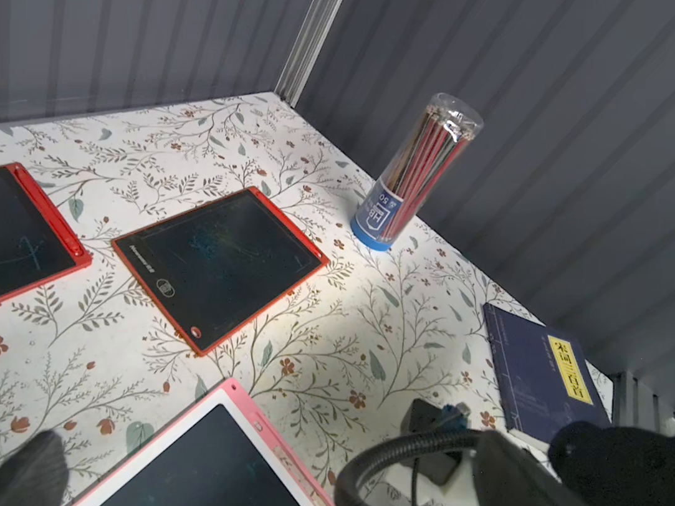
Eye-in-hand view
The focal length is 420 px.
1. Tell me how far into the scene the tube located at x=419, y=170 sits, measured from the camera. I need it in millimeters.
Approximately 540 mm
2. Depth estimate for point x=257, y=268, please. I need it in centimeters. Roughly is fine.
Approximately 47 cm
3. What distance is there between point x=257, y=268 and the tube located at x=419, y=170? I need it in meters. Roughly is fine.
Approximately 0.23 m
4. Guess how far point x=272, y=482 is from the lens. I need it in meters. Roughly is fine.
Approximately 0.33 m
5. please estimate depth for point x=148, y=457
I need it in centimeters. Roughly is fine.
Approximately 29 cm
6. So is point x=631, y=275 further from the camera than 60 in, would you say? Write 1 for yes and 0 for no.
0
